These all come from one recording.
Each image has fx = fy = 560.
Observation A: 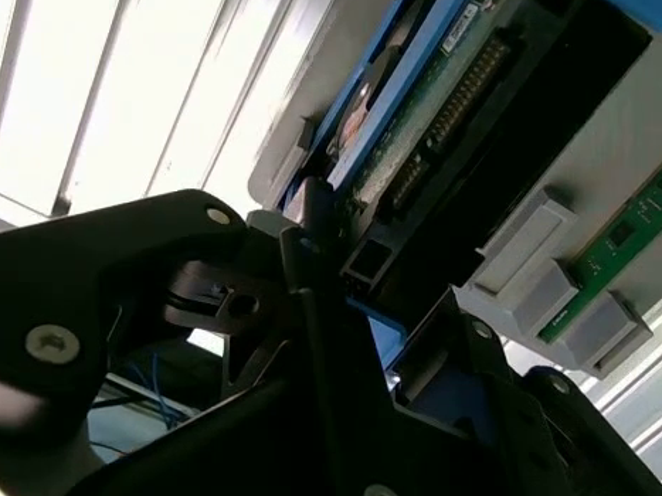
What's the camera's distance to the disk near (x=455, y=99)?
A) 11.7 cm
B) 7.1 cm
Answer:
A
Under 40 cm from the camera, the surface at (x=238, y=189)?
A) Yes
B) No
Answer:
A
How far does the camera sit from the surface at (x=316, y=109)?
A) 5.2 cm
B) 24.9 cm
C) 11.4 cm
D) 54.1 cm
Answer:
B
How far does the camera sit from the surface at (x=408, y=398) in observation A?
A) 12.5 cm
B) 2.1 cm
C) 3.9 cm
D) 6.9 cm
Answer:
A
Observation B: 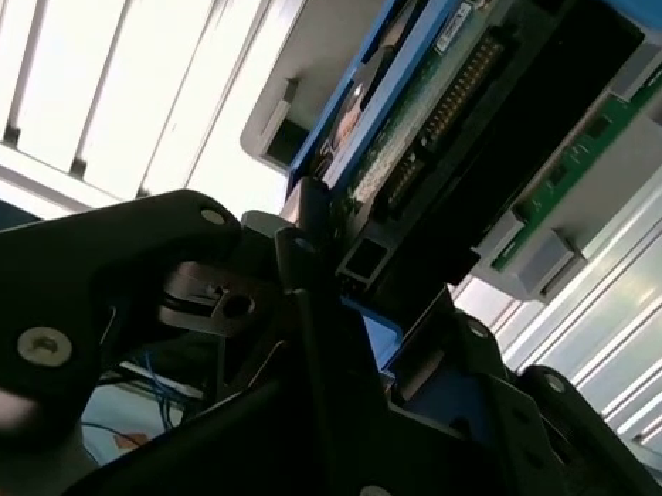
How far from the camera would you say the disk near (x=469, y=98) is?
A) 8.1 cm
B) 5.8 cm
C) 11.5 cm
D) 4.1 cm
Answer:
C
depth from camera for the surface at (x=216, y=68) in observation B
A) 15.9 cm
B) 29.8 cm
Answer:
B
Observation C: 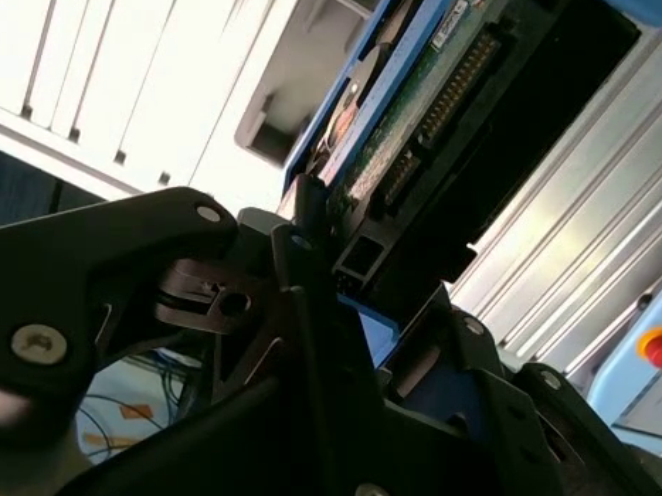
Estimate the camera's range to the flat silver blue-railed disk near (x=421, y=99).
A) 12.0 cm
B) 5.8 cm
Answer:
A
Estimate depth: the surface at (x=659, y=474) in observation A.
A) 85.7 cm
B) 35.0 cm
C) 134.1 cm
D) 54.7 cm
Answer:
B
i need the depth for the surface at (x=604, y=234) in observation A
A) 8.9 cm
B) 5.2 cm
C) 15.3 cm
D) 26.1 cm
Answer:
D
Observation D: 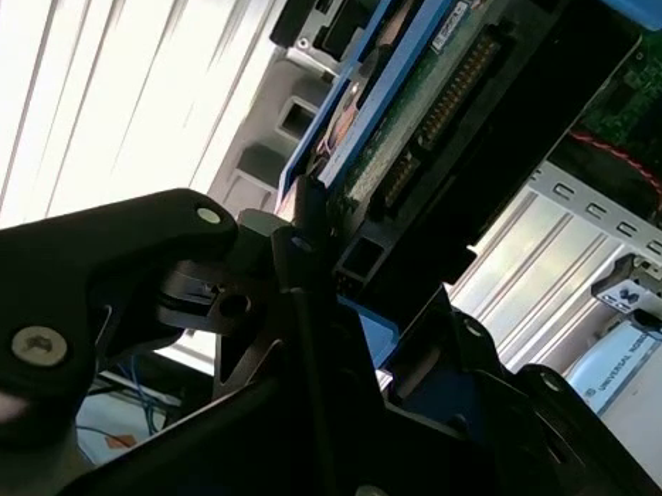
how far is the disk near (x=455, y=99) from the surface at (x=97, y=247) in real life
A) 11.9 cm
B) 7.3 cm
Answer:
B
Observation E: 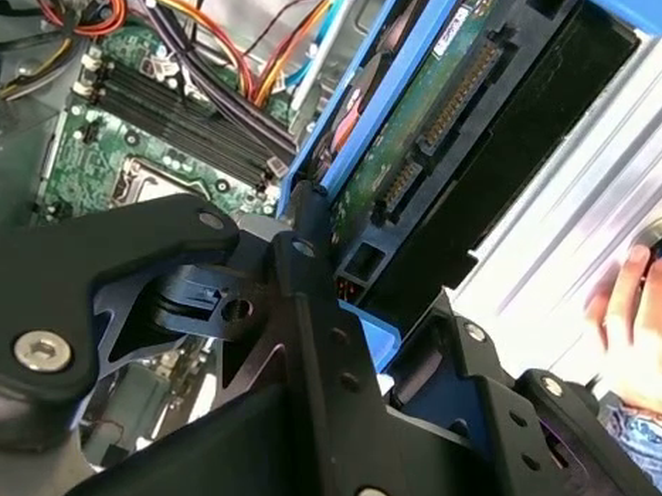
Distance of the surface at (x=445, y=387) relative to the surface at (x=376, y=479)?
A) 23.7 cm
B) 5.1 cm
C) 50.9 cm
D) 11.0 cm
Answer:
B
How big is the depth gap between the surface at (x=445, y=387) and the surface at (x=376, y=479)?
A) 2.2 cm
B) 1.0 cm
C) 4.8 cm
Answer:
C
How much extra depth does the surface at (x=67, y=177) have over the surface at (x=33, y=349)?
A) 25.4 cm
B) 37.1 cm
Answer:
B
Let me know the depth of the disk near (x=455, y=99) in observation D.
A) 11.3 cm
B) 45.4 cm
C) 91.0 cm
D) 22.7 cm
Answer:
A
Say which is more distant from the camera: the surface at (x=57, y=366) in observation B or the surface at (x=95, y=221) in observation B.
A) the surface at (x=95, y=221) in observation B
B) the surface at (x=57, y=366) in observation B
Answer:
A
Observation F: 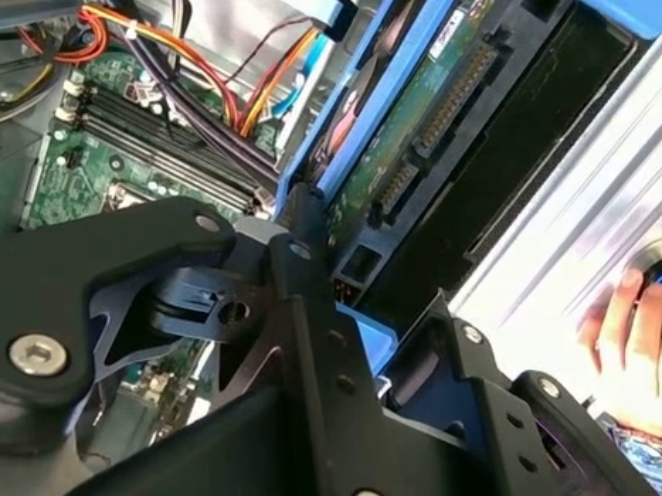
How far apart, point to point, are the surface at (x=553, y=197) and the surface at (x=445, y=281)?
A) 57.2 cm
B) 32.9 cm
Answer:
B
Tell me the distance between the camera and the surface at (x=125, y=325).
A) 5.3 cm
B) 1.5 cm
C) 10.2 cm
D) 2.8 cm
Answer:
C
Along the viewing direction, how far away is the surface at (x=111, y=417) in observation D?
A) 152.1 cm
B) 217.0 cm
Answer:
A
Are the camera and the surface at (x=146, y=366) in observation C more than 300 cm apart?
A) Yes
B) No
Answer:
B
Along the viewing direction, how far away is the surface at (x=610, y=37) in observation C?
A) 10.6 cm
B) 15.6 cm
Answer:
A
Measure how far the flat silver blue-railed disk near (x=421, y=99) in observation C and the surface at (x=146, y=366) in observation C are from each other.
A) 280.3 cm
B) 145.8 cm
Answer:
B
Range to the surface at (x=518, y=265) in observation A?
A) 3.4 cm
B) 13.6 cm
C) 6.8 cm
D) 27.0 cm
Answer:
D
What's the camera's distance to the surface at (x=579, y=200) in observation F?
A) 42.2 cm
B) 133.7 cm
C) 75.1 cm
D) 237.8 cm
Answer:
A
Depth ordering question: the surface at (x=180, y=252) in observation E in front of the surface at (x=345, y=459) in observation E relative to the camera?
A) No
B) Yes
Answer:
A
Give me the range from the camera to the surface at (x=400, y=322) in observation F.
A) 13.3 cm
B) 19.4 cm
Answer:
A
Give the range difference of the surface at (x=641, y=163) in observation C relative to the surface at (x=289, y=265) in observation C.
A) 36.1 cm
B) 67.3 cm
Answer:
A
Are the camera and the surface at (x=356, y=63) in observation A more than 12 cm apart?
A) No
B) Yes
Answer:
B
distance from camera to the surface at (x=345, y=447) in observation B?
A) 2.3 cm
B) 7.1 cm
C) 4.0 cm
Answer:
B
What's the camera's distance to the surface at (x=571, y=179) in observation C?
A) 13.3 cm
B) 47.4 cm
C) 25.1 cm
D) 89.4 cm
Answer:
B
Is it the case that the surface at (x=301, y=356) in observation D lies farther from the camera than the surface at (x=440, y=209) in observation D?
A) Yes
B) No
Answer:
B
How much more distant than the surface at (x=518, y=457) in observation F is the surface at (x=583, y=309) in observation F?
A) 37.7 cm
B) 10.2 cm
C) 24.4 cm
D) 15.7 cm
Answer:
A
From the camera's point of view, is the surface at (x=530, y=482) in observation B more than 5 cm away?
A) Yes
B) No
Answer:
A
